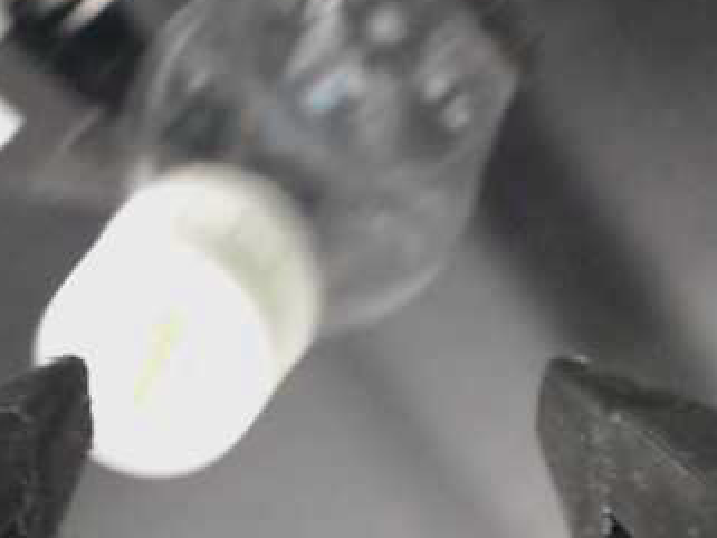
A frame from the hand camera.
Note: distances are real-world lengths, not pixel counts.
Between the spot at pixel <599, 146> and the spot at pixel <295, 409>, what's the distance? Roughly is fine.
12 cm

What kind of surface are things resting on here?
It is a plain grey surface with some darker shadowy bands across it.

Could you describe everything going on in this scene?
A clear, shiny bottle-like object with a bright white cap-like end lies on a grey surface, all of it rather blurry. Two dark gripper fingers reach in from the lower left and lower right, with the left one close to the white end. Some indistinct dark and light shapes show in the upper left corner.

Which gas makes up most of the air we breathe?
Nitrogen

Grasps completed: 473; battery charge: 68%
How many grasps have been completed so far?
So far, 473 grasps have been completed.

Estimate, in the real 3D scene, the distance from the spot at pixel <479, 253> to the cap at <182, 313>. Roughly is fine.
22 cm

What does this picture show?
It shows a blurry close-up of a transparent object with a white cap-like end, seen between two dark gripper fingers.

